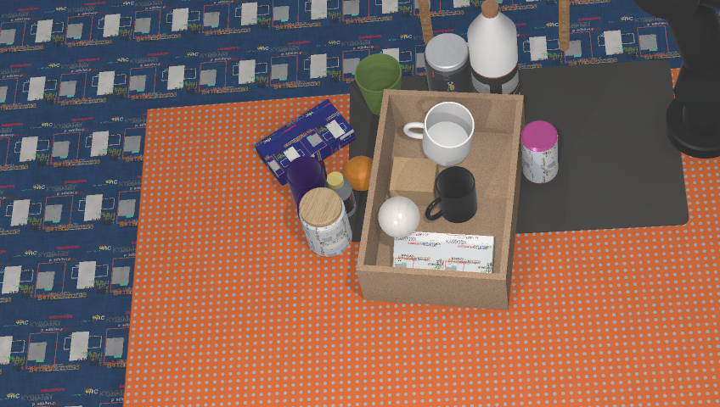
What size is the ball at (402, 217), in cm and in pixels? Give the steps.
Actual size ≈ 7.3 cm
Endpoints: (378, 217), (419, 217)
Size in the image = 419 − 378 = 41 px
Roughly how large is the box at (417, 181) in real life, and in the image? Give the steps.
Actual size ≈ 8.2 cm
Endpoints: (391, 178), (435, 183)
Size in the image = √((435 − 391)² + (183 − 178)²) = 44 px
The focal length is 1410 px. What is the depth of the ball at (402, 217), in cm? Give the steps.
Depth = focal length × actual size / size in the image = 1410 × 7.3 / 41 = 251.0 cm
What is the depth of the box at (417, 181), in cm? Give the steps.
Depth = focal length × actual size / size in the image = 1410 × 8.2 / 44 = 262.8 cm
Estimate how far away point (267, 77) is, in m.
3.994
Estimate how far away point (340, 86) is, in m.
3.947
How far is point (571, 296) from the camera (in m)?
2.510
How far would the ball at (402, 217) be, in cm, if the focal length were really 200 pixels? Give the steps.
Depth = focal length × actual size / size in the image = 200 × 7.3 / 41 = 35.6 cm
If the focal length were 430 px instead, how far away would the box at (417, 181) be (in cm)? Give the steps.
Depth = focal length × actual size / size in the image = 430 × 8.2 / 44 = 80.1 cm
